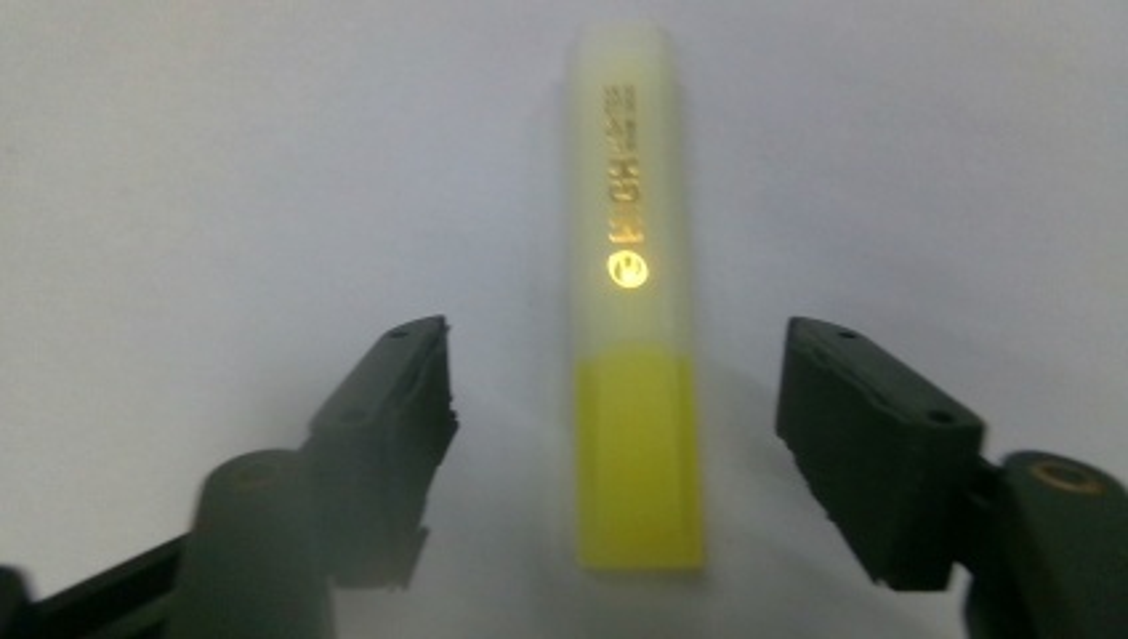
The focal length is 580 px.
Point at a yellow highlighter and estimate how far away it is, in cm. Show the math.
Pixel: (631, 307)
Endpoints: (573, 301), (687, 295)
Span in pixels = √((687 − 573)² + (301 − 295)²) = 114 px
Physical span ≈ 2.4 cm
Distance from the camera = focal length × physical span ÷ span in pixels = 580 × 2.4 ÷ 114 = 12.2 cm
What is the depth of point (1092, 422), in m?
0.119
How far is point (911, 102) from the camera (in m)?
0.138
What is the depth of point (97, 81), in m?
0.157
